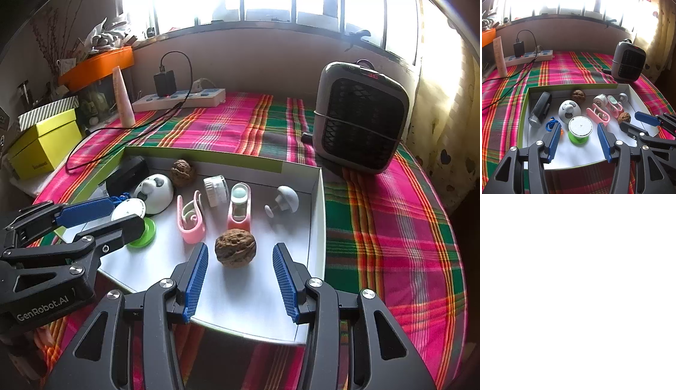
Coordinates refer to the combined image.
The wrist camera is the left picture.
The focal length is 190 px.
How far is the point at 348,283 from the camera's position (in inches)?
4.73

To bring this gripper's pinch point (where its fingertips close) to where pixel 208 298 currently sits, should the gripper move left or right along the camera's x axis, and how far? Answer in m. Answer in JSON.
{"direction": "left", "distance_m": 0.023}

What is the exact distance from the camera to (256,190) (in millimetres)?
187

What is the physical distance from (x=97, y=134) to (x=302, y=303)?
1.721ft

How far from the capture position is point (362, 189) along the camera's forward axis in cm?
18.8

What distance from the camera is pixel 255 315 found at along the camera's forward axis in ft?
0.363

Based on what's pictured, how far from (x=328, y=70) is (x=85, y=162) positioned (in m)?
0.395

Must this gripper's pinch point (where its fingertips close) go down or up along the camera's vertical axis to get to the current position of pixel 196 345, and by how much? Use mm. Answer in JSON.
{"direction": "down", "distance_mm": 64}

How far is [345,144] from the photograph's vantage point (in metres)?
0.188

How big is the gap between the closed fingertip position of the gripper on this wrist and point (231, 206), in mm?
39

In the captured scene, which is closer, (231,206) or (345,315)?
(345,315)

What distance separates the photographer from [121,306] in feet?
0.186

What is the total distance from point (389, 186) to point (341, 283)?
169 millimetres

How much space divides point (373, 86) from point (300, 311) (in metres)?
0.214

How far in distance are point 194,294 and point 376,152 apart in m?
0.233

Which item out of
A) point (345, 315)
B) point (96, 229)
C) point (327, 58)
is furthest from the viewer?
point (327, 58)

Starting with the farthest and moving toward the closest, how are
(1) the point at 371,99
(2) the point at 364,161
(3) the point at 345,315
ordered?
(2) the point at 364,161 → (1) the point at 371,99 → (3) the point at 345,315

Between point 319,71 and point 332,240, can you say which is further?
point 319,71

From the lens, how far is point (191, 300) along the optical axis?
0.073m

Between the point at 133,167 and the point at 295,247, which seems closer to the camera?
the point at 295,247

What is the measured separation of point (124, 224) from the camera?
0.105m

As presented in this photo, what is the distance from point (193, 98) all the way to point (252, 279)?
0.382m

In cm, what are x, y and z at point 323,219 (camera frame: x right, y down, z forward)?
(6.0, 1.3, 12.0)

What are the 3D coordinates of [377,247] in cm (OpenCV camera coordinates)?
(13.3, 4.4, 13.7)

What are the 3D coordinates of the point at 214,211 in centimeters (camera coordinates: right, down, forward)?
(-2.3, 1.0, 17.2)

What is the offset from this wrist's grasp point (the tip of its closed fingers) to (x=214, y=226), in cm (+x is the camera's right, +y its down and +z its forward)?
(-2.3, -1.4, 3.2)

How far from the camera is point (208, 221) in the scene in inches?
6.50
